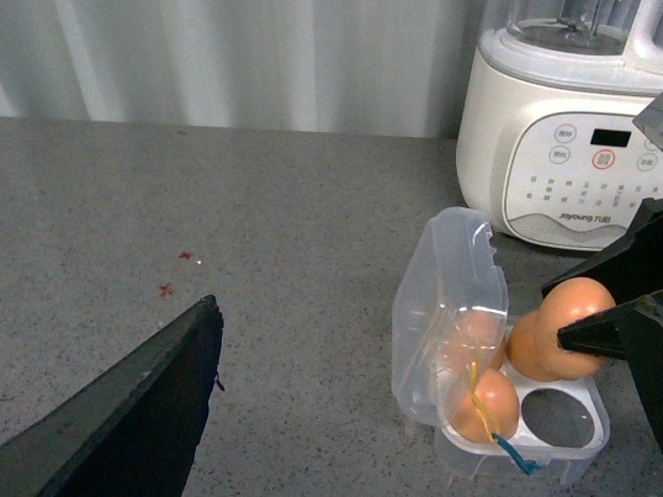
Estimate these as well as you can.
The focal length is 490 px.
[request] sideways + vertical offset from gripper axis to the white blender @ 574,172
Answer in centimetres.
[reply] Right by 15.9cm, down by 11.0cm
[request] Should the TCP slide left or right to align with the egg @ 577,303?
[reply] Right
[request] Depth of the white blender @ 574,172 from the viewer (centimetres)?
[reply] Around 41.6cm
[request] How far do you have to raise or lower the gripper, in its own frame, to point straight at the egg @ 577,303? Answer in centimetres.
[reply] Down by 10.6cm
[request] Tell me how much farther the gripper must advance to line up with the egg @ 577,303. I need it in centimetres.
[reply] Around 12.7cm
